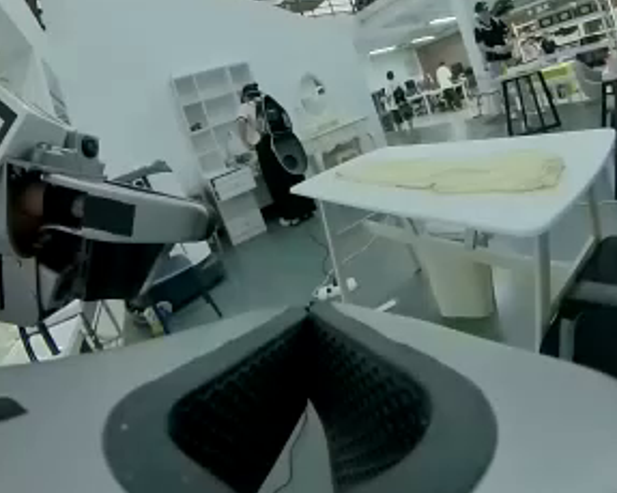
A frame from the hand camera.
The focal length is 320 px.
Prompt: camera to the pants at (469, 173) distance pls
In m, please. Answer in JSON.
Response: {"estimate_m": 0.858}

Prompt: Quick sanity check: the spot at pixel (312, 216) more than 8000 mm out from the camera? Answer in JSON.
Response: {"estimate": false}

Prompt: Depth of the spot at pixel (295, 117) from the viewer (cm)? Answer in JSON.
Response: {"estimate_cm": 400.2}

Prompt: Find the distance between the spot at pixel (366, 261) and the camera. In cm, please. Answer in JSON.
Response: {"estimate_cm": 225.1}

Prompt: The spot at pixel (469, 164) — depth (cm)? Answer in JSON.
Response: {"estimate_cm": 91.4}

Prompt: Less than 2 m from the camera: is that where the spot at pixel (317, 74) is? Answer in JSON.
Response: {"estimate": false}

